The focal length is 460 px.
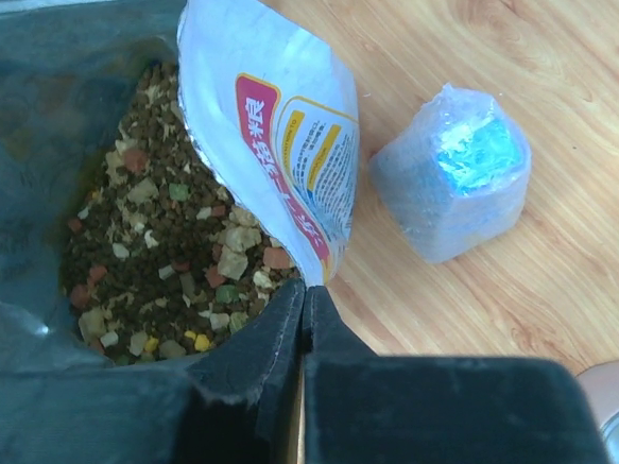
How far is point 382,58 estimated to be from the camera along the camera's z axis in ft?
1.448

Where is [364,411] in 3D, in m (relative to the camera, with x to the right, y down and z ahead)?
(0.004, 0.013, 0.032)

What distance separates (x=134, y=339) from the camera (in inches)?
12.36

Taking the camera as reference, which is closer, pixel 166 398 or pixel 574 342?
pixel 166 398

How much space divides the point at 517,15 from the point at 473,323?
0.963 feet

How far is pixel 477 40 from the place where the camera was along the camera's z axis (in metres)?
0.429

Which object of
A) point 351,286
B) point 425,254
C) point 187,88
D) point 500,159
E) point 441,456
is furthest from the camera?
point 351,286

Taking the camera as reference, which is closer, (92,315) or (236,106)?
(236,106)

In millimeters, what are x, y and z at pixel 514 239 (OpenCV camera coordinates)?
(189, 7, 413)

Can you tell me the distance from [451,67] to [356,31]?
100 mm

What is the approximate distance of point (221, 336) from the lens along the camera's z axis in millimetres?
312

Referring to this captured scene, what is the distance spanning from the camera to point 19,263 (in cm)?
27.4

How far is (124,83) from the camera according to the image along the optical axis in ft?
0.944

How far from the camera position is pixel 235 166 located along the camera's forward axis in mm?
136

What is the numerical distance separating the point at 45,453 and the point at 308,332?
0.073m

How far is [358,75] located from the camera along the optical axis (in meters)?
0.444

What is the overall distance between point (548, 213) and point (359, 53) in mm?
235

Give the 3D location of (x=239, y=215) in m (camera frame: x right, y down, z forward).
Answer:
(-0.047, -0.011, 0.310)

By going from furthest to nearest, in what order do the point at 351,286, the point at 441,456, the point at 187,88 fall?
the point at 351,286
the point at 187,88
the point at 441,456

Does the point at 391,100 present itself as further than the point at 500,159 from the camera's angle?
Yes

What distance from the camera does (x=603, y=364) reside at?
39.4cm

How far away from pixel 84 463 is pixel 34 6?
166mm

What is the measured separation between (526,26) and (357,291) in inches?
11.72
